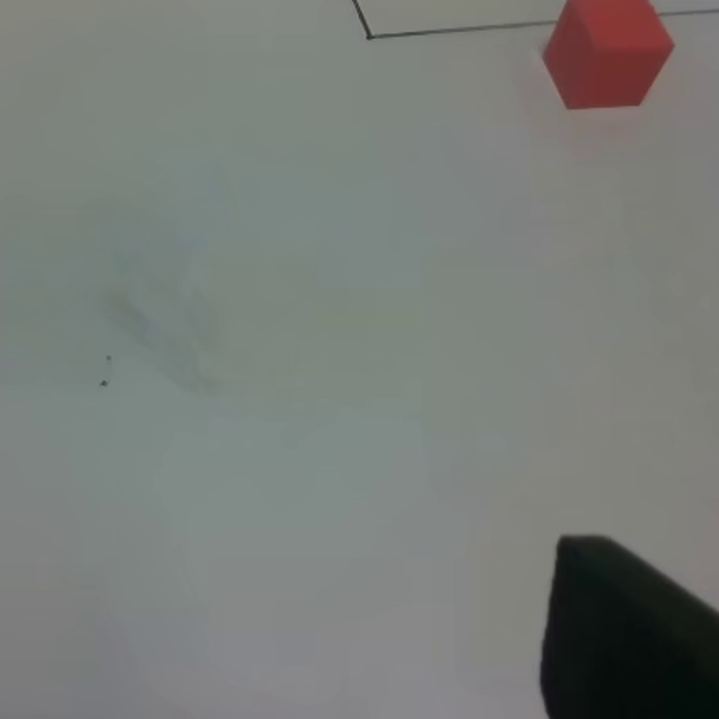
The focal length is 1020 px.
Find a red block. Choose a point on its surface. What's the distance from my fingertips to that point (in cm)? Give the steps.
Where the fingertips would meet: at (244, 570), depth ≈ 12.4 cm
Red block: at (608, 49), depth ≈ 47.7 cm
Forward = object depth − fingertip depth = 47.7 − 12.4 = 35.3 cm
Right of the fingertips ≈ 17.8 cm
Down from the fingertips ≈ -15.6 cm
Total distance = √(forward² + right² + down²) = √(35.3² + 17.8² + (-15.6)²) = 42.5 cm
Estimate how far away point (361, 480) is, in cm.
38.1
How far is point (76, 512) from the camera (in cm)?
36.4
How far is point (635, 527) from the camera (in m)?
0.380
